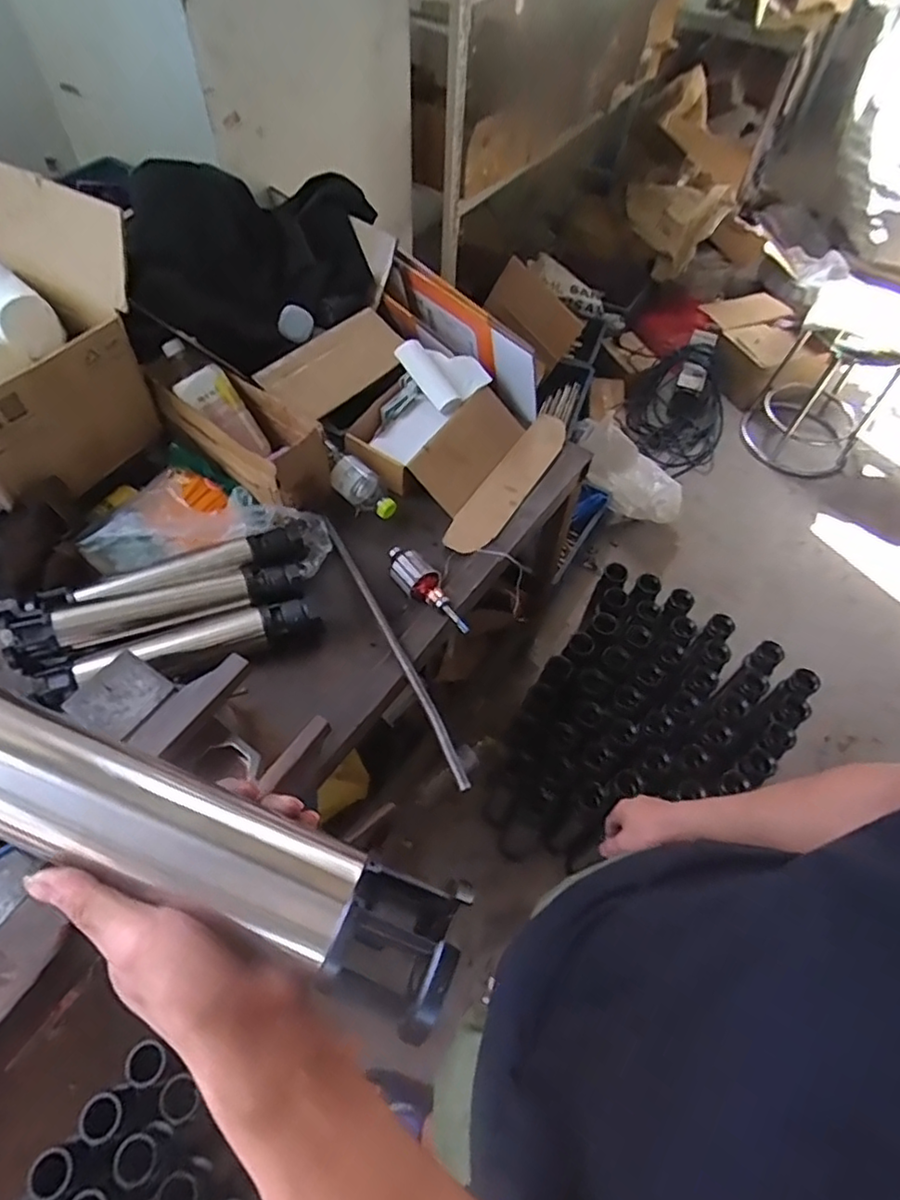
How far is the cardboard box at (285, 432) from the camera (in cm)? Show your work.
Opposite edges: (159, 360), (323, 502)
True span ≈ 33.5 cm
Span in the image = √((323 − 159)² + (502 − 360)²) = 217 px
Focal length ≈ 610 px
Distance from the camera = focal length × true span / span in the image = 610 × 33.5 / 217 = 94.2 cm
